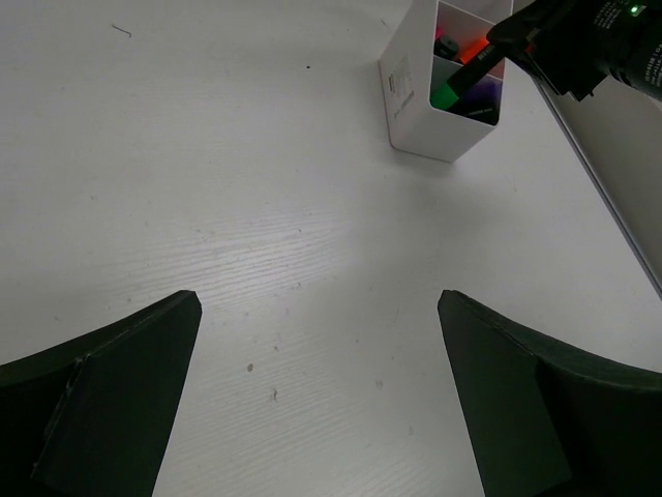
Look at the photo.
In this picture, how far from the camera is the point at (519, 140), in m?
~0.565 m.
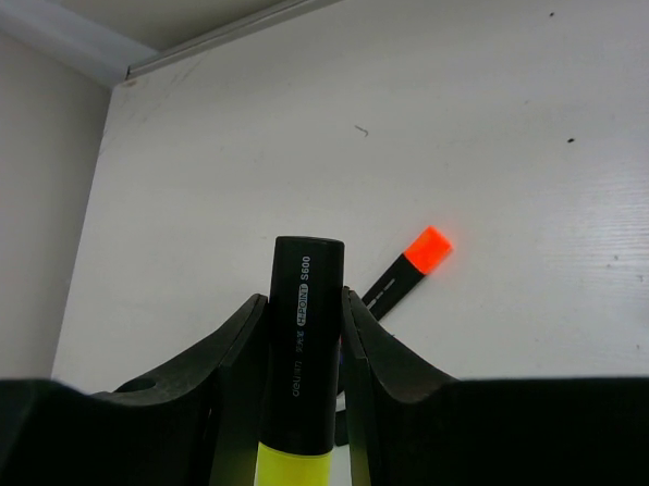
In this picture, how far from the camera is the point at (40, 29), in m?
~0.682 m.
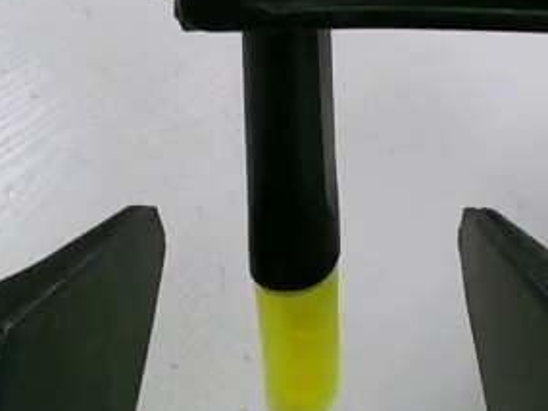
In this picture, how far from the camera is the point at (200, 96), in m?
~0.400 m.
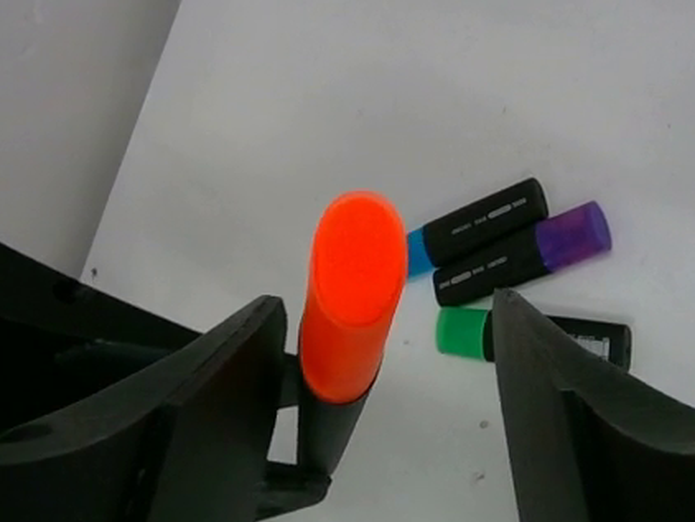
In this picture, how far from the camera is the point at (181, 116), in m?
~0.639 m.
